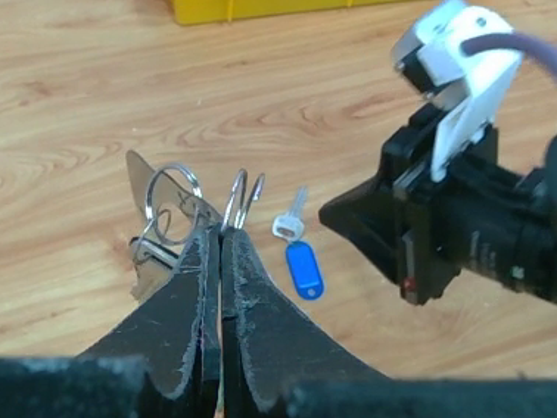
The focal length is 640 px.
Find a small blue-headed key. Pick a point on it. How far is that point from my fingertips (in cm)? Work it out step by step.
Where the fingertips would meet: pixel (220, 239), depth ≈ 14.9 cm
Small blue-headed key: pixel (286, 225), depth ≈ 51.5 cm
Ahead = object depth − fingertip depth = 51.5 − 14.9 = 36.6 cm
Right of the fingertips ≈ 5.0 cm
Down from the fingertips ≈ 3.2 cm
Total distance = √(ahead² + right² + down²) = √(36.6² + 5.0² + 3.2²) = 37.1 cm
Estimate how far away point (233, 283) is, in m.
0.11
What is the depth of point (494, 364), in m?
0.47
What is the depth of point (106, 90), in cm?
57.8
